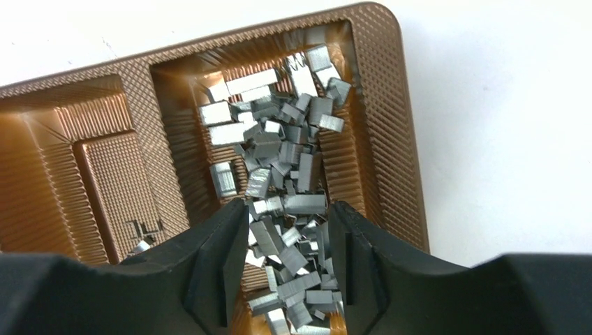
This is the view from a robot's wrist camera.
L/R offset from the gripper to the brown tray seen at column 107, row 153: Left 4.7 inches.
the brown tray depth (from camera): 7.8 inches.
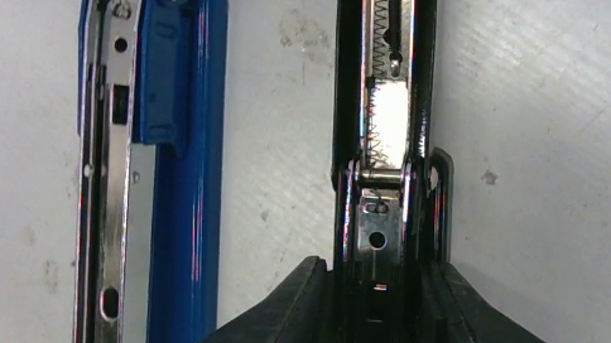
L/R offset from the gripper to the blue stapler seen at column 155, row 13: Left 2.2 inches.
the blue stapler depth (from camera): 5.6 inches.
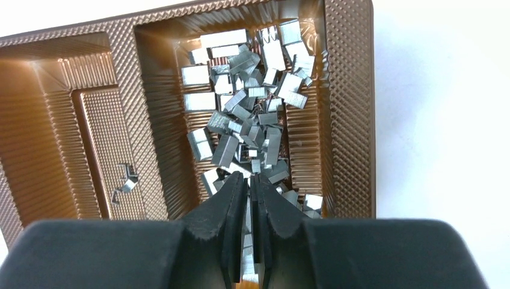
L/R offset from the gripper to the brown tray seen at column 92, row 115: Left 4.7 inches.
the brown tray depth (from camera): 7.8 inches.
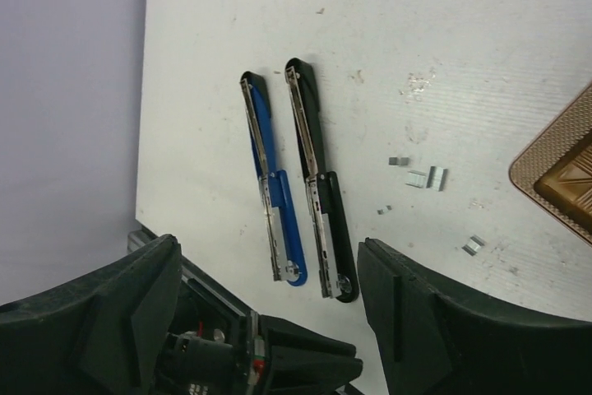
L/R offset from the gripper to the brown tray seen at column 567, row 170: Right 8.6 inches.
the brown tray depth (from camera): 10.3 inches.
